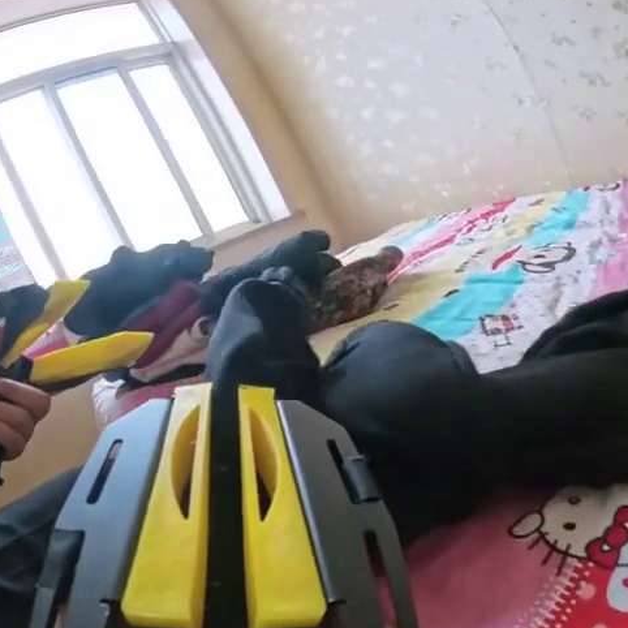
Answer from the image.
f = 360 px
depth from camera for the spot at pixel <358, 128>
Report lengths in centimetres.
Answer:
~202 cm.
depth from camera for the spot at pixel <46, 123>
Report lengths in centimetres.
Answer:
~160 cm.
depth from camera for the spot at pixel <188, 123>
Report lengths in centimetres.
Answer:
~218 cm.
depth from camera for the spot at pixel <491, 194>
Report lengths in centimetres.
Answer:
~168 cm.
depth from camera for the spot at pixel <495, 299>
Report lengths in centimetres.
Answer:
~56 cm.
depth from camera for the spot at pixel <11, 199>
Report lengths in centimetres.
Answer:
~145 cm.
Find the distance between the spot at pixel <482, 266> and the camera. Report lengths in centimetres.
Answer:
~72 cm.
How far is the spot at pixel <495, 299> to the spot at pixel <482, 266>? Report lengths in centimetres.
Answer:
~19 cm.
